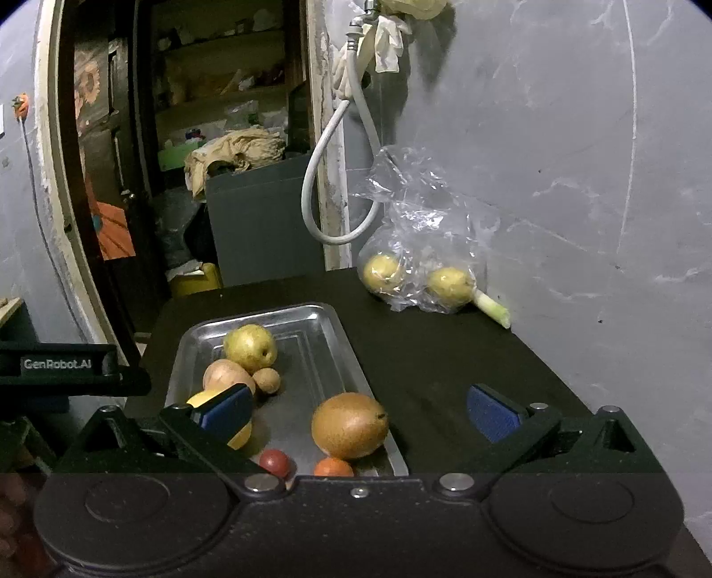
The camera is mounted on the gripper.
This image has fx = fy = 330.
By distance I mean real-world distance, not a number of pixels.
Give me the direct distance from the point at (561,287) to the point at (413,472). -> It's about 23.4 cm.
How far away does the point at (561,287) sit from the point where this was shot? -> Approximately 30.0 cm.
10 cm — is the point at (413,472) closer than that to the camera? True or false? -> False
